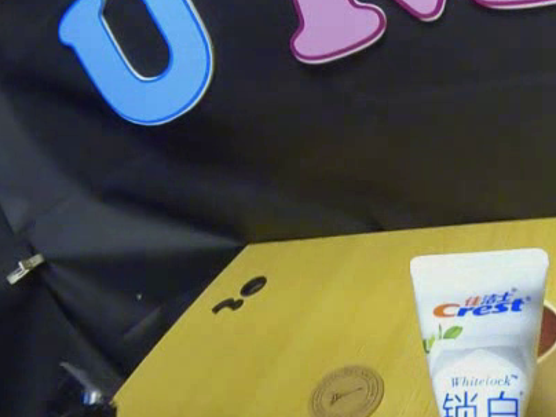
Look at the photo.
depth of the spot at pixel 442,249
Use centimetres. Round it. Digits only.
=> 61
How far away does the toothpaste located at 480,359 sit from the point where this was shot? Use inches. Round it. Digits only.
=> 4
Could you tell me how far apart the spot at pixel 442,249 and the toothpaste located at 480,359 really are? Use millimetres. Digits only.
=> 525
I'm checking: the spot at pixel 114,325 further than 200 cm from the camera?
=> no
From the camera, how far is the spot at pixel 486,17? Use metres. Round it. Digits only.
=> 0.37
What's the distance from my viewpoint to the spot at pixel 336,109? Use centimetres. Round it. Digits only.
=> 54
